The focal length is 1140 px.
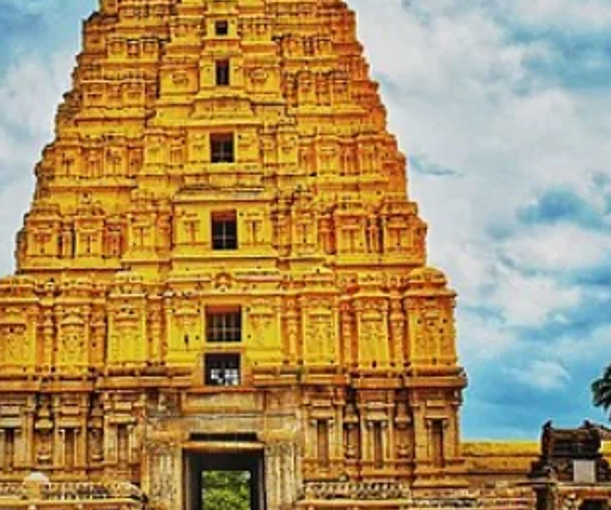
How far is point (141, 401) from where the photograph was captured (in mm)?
42470

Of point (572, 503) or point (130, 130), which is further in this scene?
point (130, 130)

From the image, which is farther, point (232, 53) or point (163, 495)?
point (232, 53)

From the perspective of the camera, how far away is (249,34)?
171 feet

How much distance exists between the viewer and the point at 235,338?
148 feet

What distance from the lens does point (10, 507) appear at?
118ft

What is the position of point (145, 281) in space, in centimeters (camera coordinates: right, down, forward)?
(-643, 106, 4546)

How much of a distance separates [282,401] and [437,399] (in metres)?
6.69

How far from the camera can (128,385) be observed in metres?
43.3

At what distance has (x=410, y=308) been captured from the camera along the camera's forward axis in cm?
4638

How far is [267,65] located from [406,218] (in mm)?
9716

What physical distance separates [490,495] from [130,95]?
2452 centimetres

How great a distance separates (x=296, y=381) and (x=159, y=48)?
1834cm

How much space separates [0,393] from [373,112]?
20685 mm

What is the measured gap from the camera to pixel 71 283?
45788mm

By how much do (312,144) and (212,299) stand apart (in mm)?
9519

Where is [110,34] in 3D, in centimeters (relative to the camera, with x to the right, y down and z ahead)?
(-918, -1040, 5311)

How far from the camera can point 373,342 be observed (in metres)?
46.1

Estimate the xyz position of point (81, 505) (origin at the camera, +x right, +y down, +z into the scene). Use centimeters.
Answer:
(-721, 804, 3609)

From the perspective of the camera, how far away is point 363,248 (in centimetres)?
4822

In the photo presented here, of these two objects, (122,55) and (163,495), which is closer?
(163,495)
